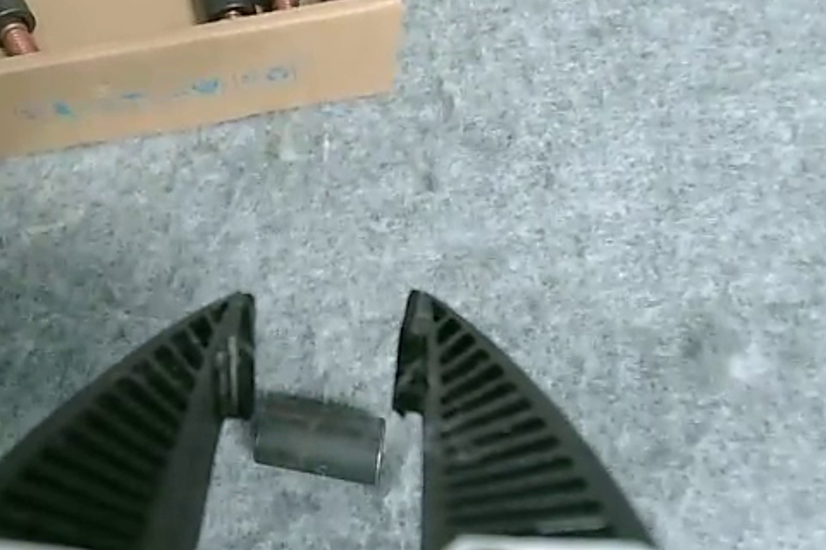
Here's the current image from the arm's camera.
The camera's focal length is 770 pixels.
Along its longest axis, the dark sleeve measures 1.4 inches.
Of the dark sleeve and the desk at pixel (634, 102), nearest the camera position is the dark sleeve.
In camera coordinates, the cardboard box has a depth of 9.1 inches.
